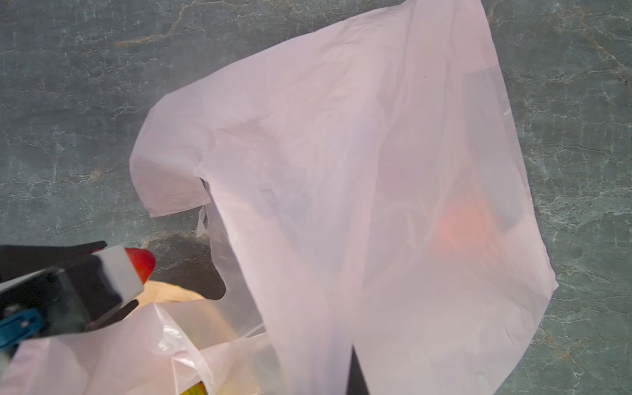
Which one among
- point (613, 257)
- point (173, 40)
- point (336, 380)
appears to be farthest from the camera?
point (173, 40)

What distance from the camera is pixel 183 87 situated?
30.8cm

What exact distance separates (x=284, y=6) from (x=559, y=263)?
1.415 feet

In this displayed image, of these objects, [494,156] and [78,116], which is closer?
[494,156]

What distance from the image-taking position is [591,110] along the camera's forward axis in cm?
27.4

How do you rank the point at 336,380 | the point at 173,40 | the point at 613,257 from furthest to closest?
the point at 173,40 > the point at 613,257 > the point at 336,380

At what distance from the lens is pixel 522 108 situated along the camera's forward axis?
0.283m

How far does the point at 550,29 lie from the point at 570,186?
0.173m

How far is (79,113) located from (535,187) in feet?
1.888

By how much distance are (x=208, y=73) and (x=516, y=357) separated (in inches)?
18.67

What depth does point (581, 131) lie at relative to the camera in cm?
27.4

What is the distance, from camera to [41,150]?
359mm

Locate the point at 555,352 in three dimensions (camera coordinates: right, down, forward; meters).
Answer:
(0.258, 0.156, 0.264)

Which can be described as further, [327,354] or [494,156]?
[494,156]

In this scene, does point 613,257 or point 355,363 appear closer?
point 355,363

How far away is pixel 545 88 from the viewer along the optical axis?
282mm

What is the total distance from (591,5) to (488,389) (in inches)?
16.57

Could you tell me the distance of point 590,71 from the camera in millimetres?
277

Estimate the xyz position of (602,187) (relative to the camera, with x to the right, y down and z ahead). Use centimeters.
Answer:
(31.7, -1.0, 26.8)

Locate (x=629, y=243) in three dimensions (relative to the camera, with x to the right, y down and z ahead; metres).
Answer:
(0.340, 0.047, 0.262)

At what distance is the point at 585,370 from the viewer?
0.260m

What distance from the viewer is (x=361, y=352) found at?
24.5 centimetres
